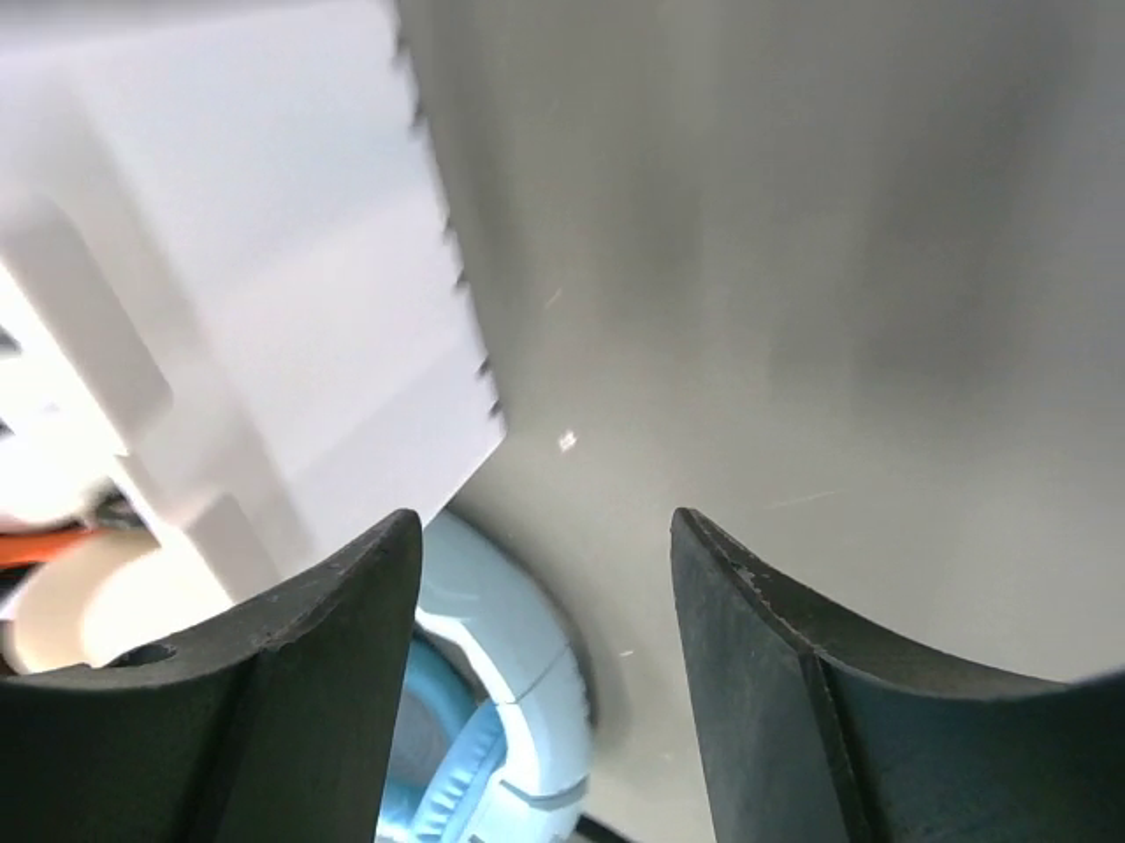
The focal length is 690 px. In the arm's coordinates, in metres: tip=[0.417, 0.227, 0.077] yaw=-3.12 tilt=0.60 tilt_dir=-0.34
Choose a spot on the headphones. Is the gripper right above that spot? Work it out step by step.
Headphones: at (494, 771)
Spot straight below the gripper: (663, 391)
Error right in the picture: about -0.031 m
Error up in the picture: about -0.169 m
Picture right, in the arm's axes = (cos(yaw), sin(yaw)) = (cos(-3.12), sin(-3.12)) = (-1.000, -0.022)
Picture up, in the arm's axes = (-sin(yaw), cos(yaw)) = (0.022, -1.000)
Move = error right * picture right + error up * picture up = -0.031 * (-1.000, -0.022) + (-0.169) * (0.022, -1.000) = (0.027, 0.170) m
New position = tip + move = (0.417, 0.227) + (0.027, 0.170) = (0.444, 0.397) m
Distance to move = sqrt(0.027^2 + 0.170^2) = 0.172 m
Lined up (within 0.02 m)? 0.172 >= 0.02, so no
